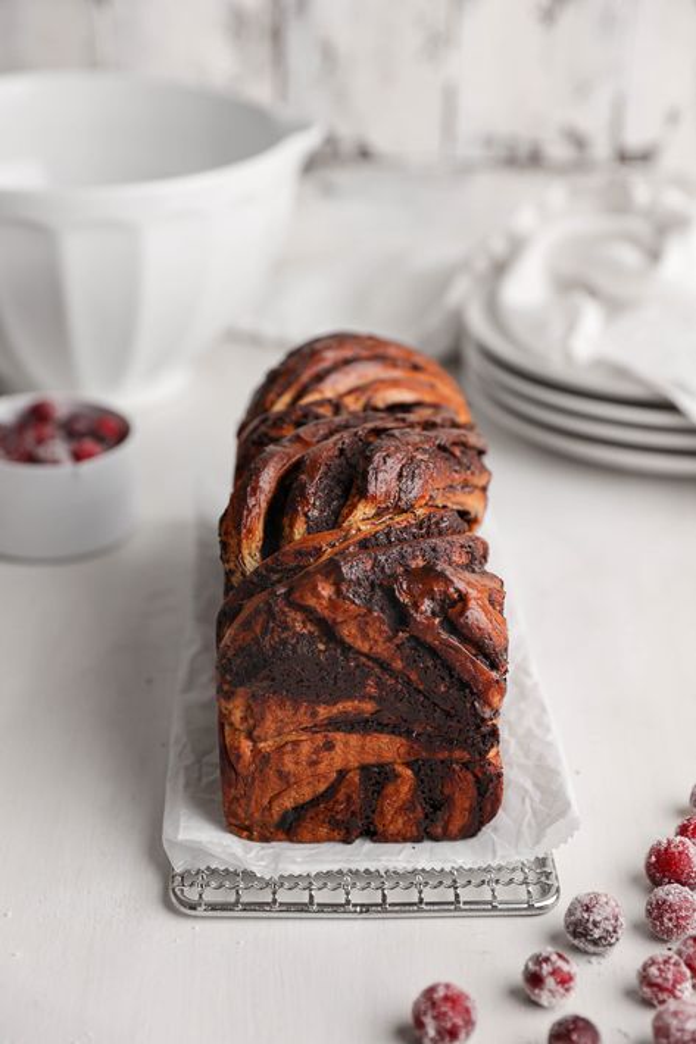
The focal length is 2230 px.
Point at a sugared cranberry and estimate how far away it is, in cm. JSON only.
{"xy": [595, 922], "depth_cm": 76.7}
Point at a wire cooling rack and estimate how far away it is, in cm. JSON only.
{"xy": [370, 891], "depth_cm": 79.2}
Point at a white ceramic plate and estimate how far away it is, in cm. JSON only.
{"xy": [574, 400], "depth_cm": 107.2}
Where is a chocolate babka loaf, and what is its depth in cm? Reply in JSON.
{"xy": [359, 608], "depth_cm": 76.8}
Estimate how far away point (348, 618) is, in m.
0.769
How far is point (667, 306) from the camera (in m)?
1.099
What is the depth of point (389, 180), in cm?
131.3
